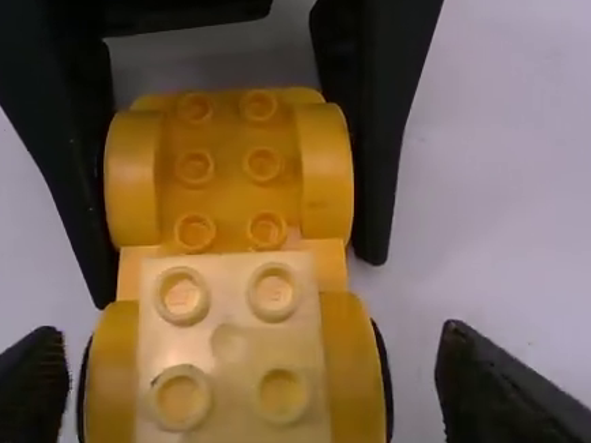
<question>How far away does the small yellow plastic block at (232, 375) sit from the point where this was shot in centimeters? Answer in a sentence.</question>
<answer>The depth of the small yellow plastic block at (232, 375) is 9.1 centimeters.</answer>
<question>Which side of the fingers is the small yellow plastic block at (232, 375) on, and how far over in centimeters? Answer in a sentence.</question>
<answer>Lining my fingers up with the small yellow plastic block at (232, 375) takes a sideways move of 0.3 centimeters to the left.</answer>
